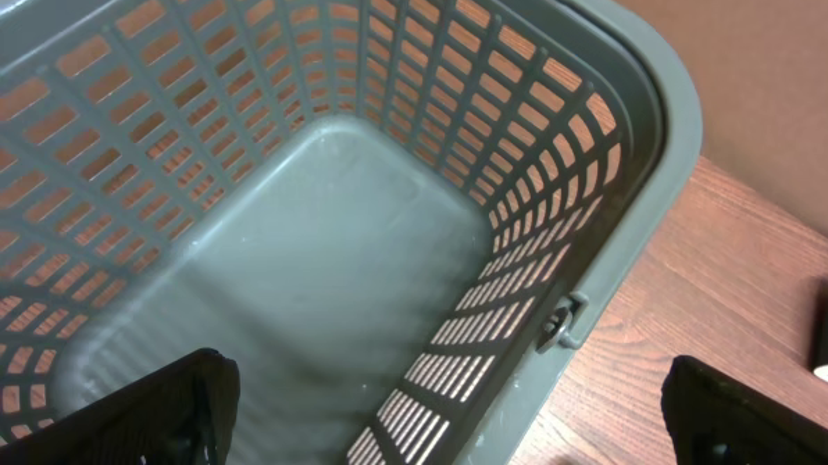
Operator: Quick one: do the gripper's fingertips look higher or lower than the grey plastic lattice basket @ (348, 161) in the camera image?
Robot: lower
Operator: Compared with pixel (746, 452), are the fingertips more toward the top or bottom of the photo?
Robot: top
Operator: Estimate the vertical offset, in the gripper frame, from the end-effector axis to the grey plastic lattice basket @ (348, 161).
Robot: down 8.2cm
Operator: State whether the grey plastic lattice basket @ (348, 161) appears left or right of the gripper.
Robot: left
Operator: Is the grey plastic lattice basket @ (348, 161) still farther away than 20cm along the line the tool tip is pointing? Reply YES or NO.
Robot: YES
